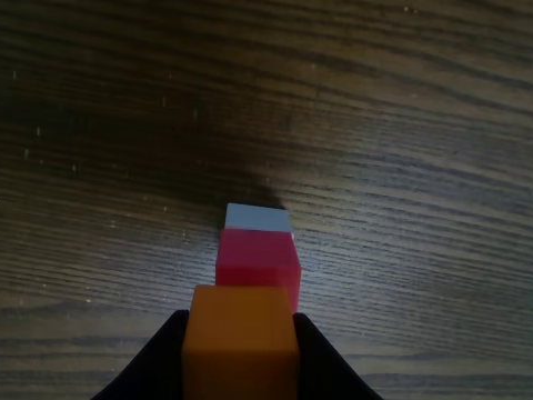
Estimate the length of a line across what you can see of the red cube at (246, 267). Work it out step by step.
Real size: about 2.5 cm
Edge pixels: (217, 265), (300, 272)
Apparent size = sqrt((300 - 217)^2 + (272 - 265)^2) = 83 px
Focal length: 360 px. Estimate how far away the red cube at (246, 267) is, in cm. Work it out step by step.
Depth = focal length * real size / apparent size = 360 * 2.5 / 83 = 10.8 cm
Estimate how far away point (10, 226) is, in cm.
16.0
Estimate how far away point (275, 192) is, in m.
0.154
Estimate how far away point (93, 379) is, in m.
0.184
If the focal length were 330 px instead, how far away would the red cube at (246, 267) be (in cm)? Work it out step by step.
Depth = focal length * real size / apparent size = 330 * 2.5 / 83 = 9.9 cm
